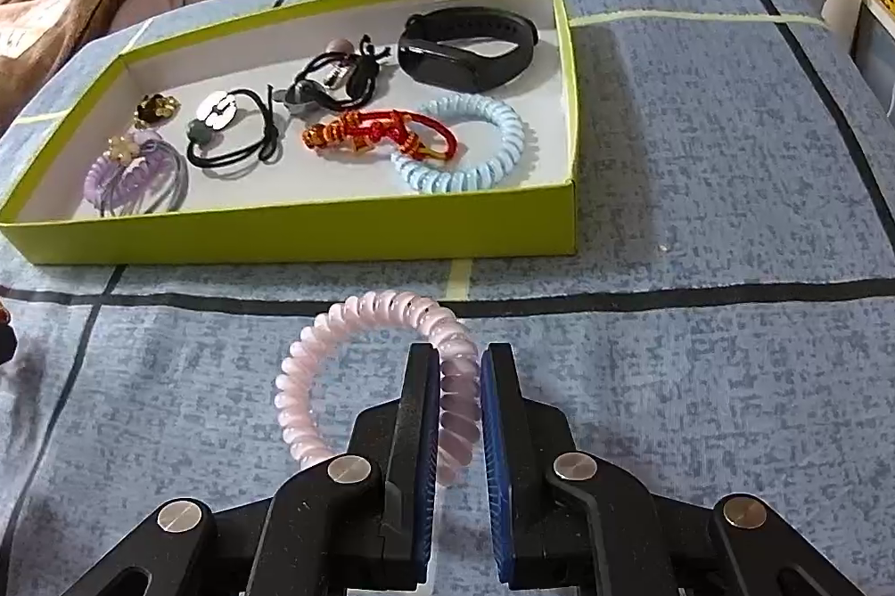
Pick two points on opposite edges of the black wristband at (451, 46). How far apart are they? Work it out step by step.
True size ≈ 6.1 cm
Opposite edges: (399, 40), (531, 57)
Size in pixels = √((531 − 399)² + (57 − 40)²) = 133 px
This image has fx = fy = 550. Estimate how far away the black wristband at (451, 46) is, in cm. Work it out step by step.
Distance from the camera = focal length × true size ÷ size in pixels = 550 × 6.1 ÷ 133 = 25.2 cm
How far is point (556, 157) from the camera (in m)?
0.203
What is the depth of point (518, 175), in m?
0.201
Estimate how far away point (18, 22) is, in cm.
91.9
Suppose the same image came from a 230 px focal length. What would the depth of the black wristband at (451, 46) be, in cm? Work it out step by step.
Distance from the camera = focal length × true size ÷ size in pixels = 230 × 6.1 ÷ 133 = 10.5 cm
